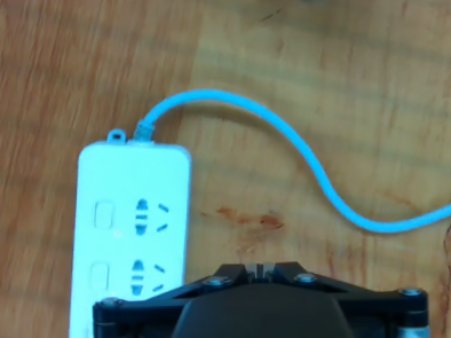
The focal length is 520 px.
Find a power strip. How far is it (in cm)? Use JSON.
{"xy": [134, 173], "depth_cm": 35.3}
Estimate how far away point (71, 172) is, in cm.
37.6
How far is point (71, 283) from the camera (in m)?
0.381
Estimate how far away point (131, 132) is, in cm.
37.8
